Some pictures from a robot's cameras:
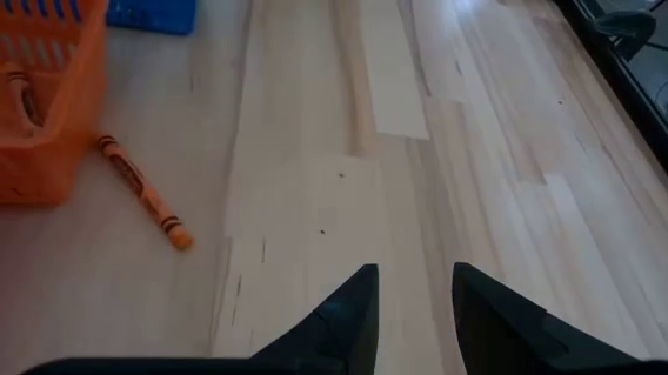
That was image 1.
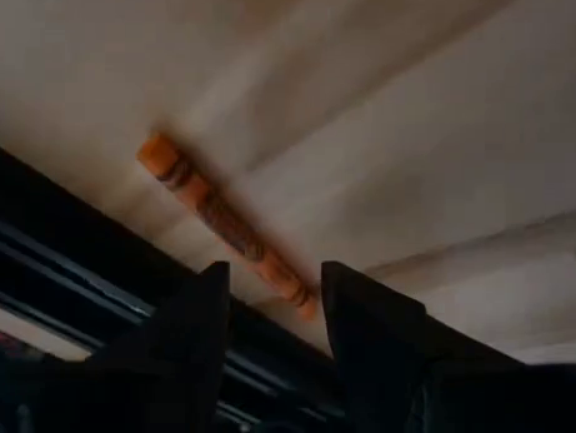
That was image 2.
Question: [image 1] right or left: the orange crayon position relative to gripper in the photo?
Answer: left

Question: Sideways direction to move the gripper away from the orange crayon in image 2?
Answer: right

